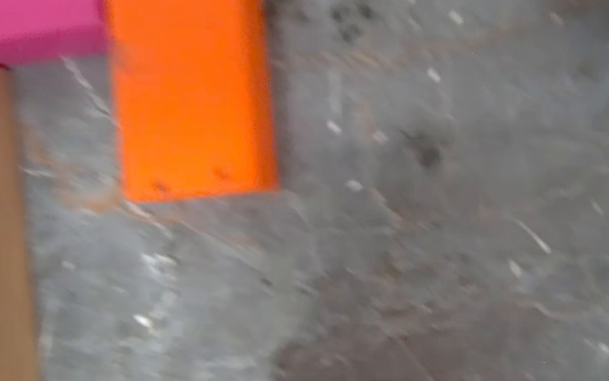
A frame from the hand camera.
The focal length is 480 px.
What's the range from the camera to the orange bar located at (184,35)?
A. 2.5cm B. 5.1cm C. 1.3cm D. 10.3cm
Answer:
D. 10.3cm
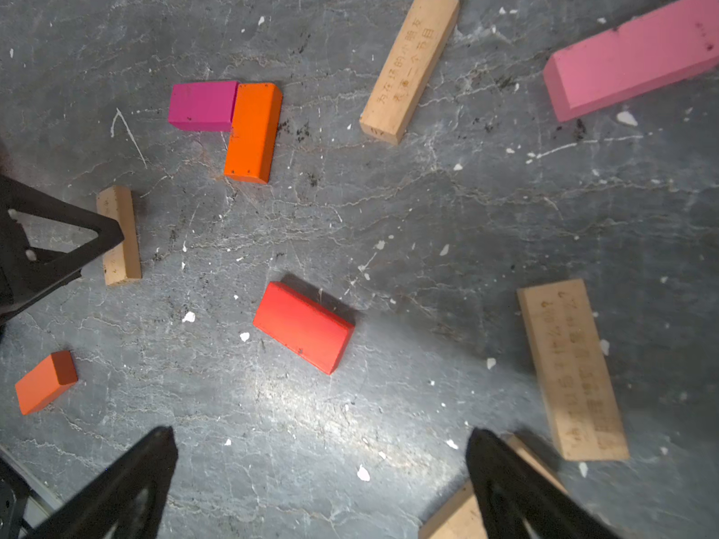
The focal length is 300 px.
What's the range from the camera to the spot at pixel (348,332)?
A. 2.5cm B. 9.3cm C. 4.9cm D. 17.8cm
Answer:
D. 17.8cm
